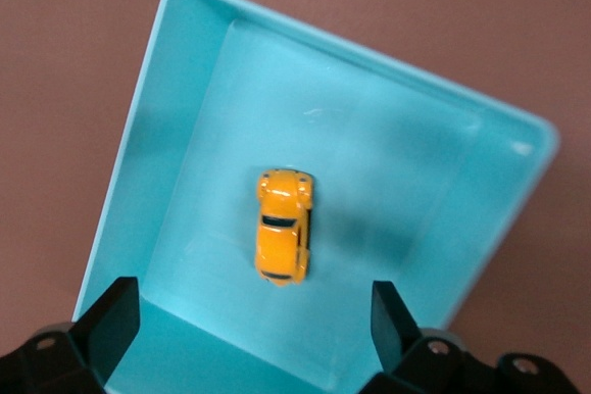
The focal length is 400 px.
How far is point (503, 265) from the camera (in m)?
0.330
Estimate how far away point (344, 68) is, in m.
0.324
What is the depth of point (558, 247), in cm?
31.9
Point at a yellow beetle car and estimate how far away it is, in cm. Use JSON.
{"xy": [283, 189], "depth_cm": 32.6}
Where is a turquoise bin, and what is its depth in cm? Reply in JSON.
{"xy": [426, 166], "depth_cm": 32.6}
